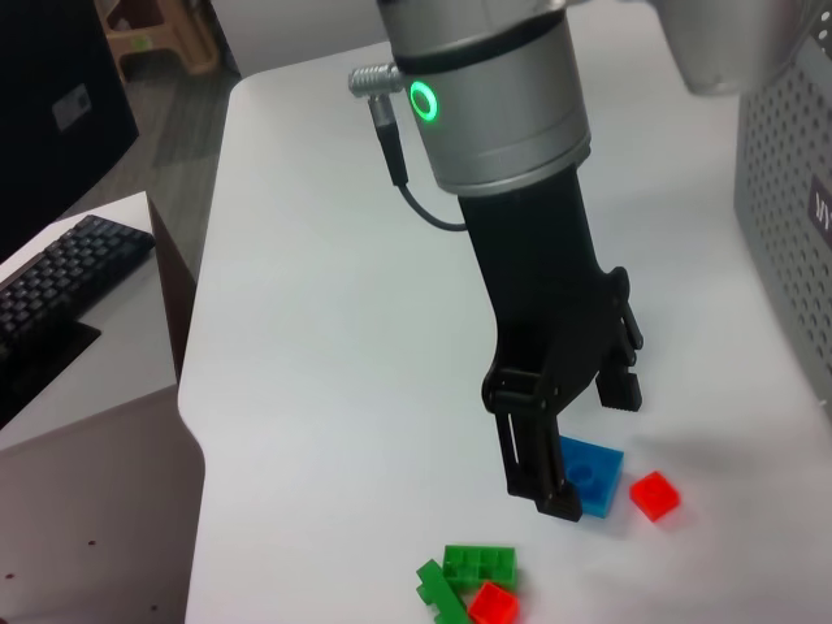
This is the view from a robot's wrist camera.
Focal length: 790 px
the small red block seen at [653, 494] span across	2 cm
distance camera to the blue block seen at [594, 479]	36 cm
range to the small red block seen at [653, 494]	35 cm
